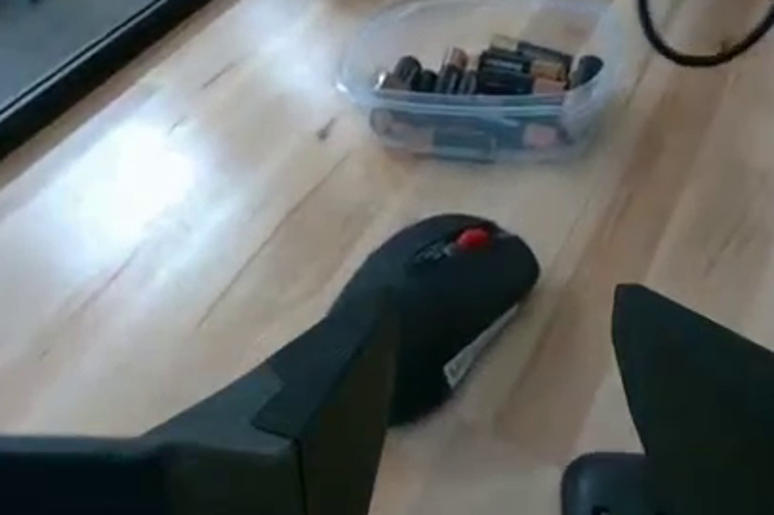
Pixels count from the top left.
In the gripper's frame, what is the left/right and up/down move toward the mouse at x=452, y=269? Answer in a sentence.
To line the gripper up with the mouse at x=452, y=269 in its own frame, it should move 0.8 cm left and 5.2 cm down.

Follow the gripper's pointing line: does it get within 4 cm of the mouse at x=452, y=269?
No.

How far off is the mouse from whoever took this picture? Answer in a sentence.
The camera sees the mouse at a depth of 24.5 cm.

